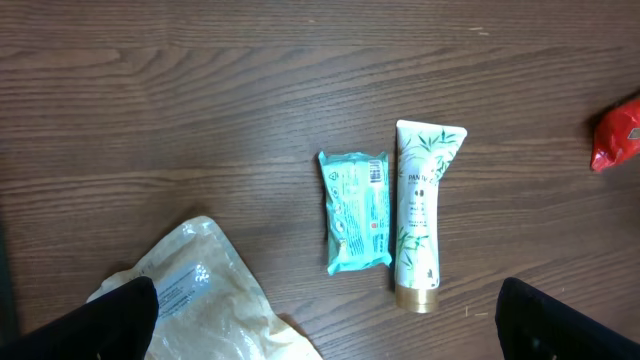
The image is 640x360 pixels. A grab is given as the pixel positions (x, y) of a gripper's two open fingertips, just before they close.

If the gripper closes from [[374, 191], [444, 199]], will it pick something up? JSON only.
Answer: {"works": true}

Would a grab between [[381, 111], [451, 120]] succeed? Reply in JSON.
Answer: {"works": false, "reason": "slips"}

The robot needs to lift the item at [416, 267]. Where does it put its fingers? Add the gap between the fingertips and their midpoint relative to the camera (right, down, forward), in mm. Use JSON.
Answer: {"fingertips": [[378, 210], [440, 220]], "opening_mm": 79, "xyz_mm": [101, 40, 373]}

